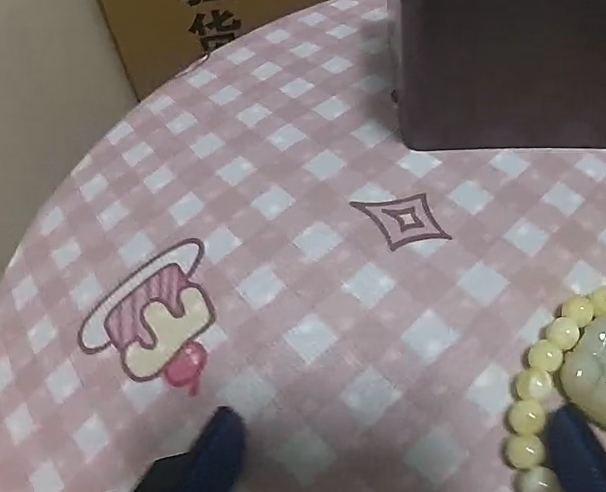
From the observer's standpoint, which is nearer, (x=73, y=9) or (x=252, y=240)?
(x=252, y=240)

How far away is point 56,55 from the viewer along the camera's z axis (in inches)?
27.48

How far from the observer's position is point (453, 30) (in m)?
0.129

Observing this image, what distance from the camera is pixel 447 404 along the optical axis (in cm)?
11.7

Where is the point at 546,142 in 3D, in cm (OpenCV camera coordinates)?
(9.2, -4.2, 16.2)

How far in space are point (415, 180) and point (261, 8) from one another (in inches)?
29.21

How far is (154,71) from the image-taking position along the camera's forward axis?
907 mm

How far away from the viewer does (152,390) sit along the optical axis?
5.33 inches

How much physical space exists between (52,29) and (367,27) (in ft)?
2.298

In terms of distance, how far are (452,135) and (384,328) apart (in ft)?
0.260

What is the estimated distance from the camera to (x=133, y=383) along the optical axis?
0.138m

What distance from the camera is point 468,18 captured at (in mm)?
125

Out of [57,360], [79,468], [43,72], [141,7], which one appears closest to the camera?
[79,468]

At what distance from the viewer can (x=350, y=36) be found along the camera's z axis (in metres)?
0.231

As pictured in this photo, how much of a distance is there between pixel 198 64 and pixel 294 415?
7.61 inches

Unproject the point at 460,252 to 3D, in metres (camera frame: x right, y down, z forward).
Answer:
(0.049, 0.002, 0.144)

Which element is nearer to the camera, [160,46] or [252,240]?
[252,240]

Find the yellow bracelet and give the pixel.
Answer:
(527,416)
